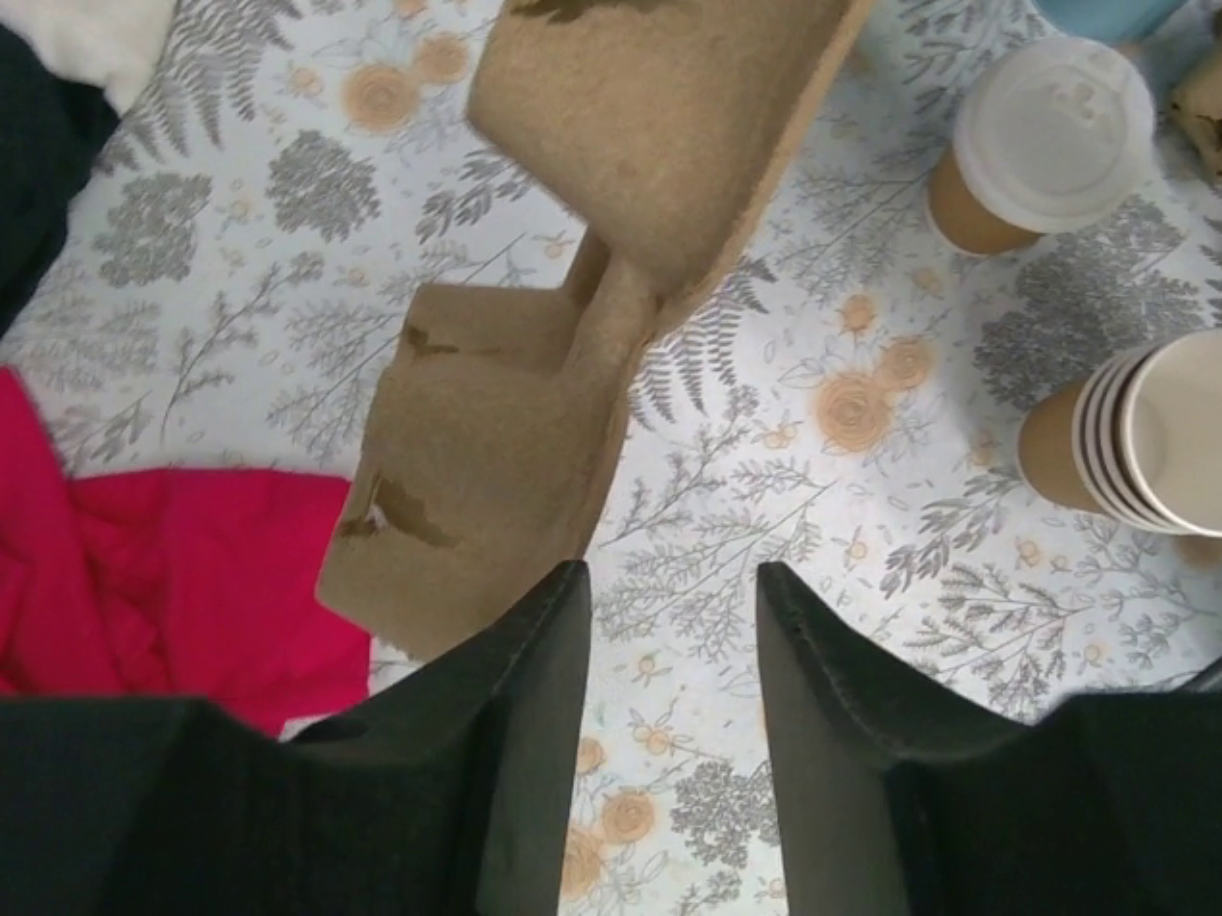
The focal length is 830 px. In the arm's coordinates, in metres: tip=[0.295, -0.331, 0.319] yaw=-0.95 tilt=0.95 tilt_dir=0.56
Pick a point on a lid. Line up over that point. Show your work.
Lid: pixel (1055, 116)
Where the gripper would land: (630, 541)
Gap right in the image: about 0.188 m
Gap up in the image: about 0.196 m
Image right, in the arm's axes = (cos(yaw), sin(yaw)) = (cos(-0.95), sin(-0.95)) = (0.582, -0.813)
Image up, in the arm's axes = (-sin(yaw), cos(yaw)) = (0.813, 0.582)
Move = gap right * image right + gap up * image up = 0.188 * (0.582, -0.813) + 0.196 * (0.813, 0.582) = (0.269, -0.039) m
Target = tip + move = (0.295, -0.331) + (0.269, -0.039) = (0.564, -0.370) m
Distance to move = sqrt(0.269^2 + (-0.039)^2) = 0.272 m
Lined up to begin with (within 0.02 m)? 0.272 >= 0.02, so no
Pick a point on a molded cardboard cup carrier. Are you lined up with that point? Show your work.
Molded cardboard cup carrier: pixel (647, 93)
Where the gripper would land: (630, 541)
Gap right in the image: about -0.008 m, after correcting for the viewing angle (in raw pixels, the point is right of the landing spot)
Gap up in the image: about 0.072 m
Image right, in the arm's axes = (cos(yaw), sin(yaw)) = (cos(-0.95), sin(-0.95)) = (0.582, -0.813)
Image up, in the arm's axes = (-sin(yaw), cos(yaw)) = (0.813, 0.582)
Move = gap right * image right + gap up * image up = -0.008 * (0.582, -0.813) + 0.072 * (0.813, 0.582) = (0.054, 0.048) m
Target = tip + move = (0.295, -0.331) + (0.054, 0.048) = (0.349, -0.283) m
Distance to move = sqrt(0.054^2 + 0.048^2) = 0.072 m
Lined up (within 0.02 m)? 0.072 >= 0.02, so no
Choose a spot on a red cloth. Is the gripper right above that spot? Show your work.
Red cloth: pixel (122, 584)
Where the gripper would land: (630, 541)
Gap right in the image: about -0.257 m
Gap up in the image: about -0.023 m
Image right, in the arm's axes = (cos(yaw), sin(yaw)) = (cos(-0.95), sin(-0.95)) = (0.582, -0.813)
Image up, in the arm's axes = (-sin(yaw), cos(yaw)) = (0.813, 0.582)
Move = gap right * image right + gap up * image up = -0.257 * (0.582, -0.813) + (-0.023) * (0.813, 0.582) = (-0.168, 0.196) m
Target = tip + move = (0.295, -0.331) + (-0.168, 0.196) = (0.127, -0.135) m
Distance to move = sqrt((-0.168)^2 + 0.196^2) = 0.258 m
Lined up (within 0.02 m)? 0.258 >= 0.02, so no
